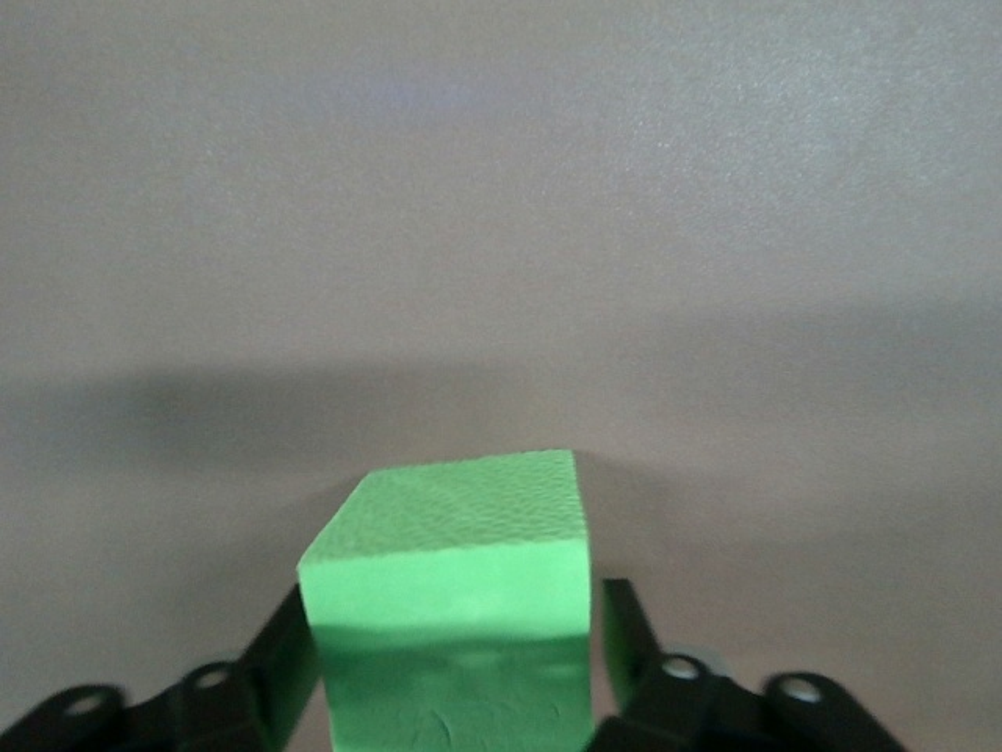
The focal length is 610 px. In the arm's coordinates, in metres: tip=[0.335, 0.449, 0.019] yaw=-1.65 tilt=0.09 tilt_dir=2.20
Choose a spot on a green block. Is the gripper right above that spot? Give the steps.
Green block: at (451, 603)
Going straight down, the gripper lands at: (465, 599)
Error right in the image ~ 0.003 m
Error up in the image ~ 0.022 m
Image right, in the arm's axes = (cos(yaw), sin(yaw)) = (cos(-1.65), sin(-1.65)) = (-0.079, -0.997)
Image up, in the arm's axes = (-sin(yaw), cos(yaw)) = (0.997, -0.079)
Move = error right * image right + error up * image up = 0.003 * (-0.079, -0.997) + 0.022 * (0.997, -0.079) = (0.022, -0.005) m
Target = tip + move = (0.335, 0.449) + (0.022, -0.005) = (0.357, 0.444) m
Length of the move = sqrt(0.022**2 + (-0.005)**2) = 0.023 m
Lined up (within 0.02 m)? 0.023 >= 0.02, so no
